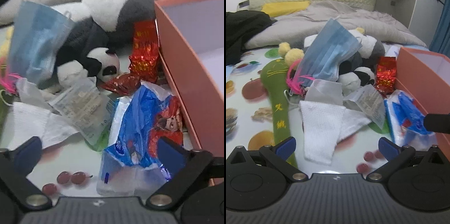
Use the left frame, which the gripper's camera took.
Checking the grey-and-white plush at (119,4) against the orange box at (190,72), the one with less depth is the orange box.
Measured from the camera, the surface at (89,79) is 30.7 cm away.
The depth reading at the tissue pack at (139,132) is 23.1 cm.
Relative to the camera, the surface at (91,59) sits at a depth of 33.3 cm.
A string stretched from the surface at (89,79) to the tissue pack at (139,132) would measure 12.1 cm.
